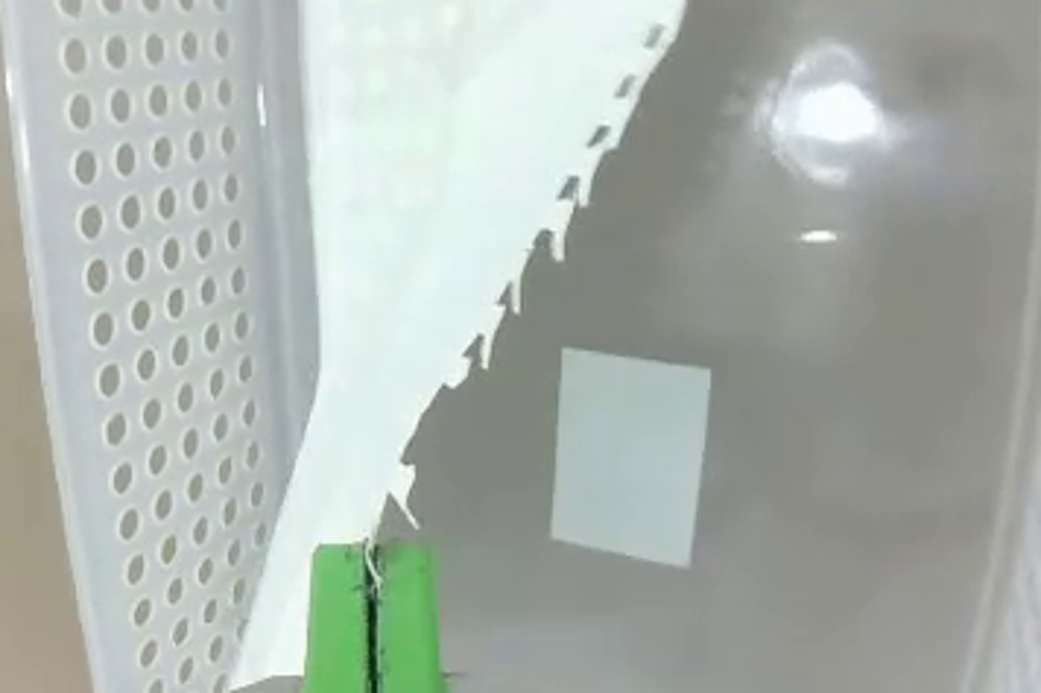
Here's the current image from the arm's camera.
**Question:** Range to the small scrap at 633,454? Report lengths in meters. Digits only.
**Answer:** 0.24

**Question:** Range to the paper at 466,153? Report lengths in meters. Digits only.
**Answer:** 0.24

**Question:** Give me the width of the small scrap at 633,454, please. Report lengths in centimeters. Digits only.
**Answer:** 4

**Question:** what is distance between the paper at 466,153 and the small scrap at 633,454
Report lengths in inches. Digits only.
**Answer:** 3

